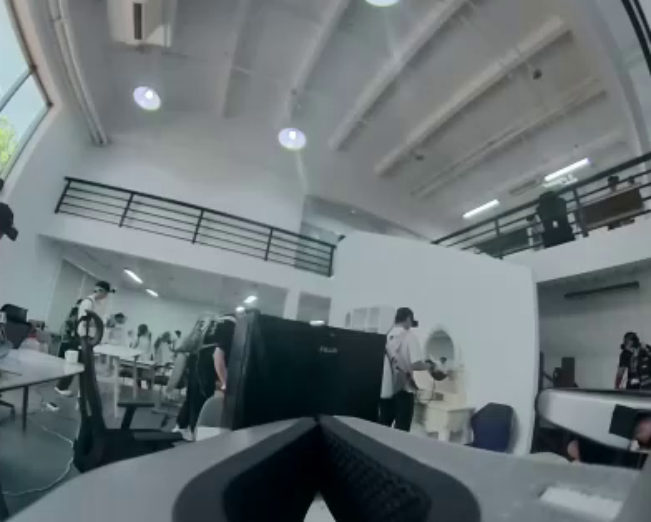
Question: Quick one: depth of the spot at pixel x=171, y=243?
Answer: Around 14.9 feet

Question: Out of the fridge at x=294, y=371 and the spot at pixel x=274, y=265, which is closer in?
Answer: The fridge at x=294, y=371

Question: How far is the spot at pixel x=311, y=183 from me, looking through this camera?
Answer: Around 20.0 feet

Question: how far away is the spot at pixel x=218, y=65 from the camera in this shot
Answer: Around 13.6 feet

Question: Depth reading at the spot at pixel x=455, y=388?
Answer: Around 7.4 feet

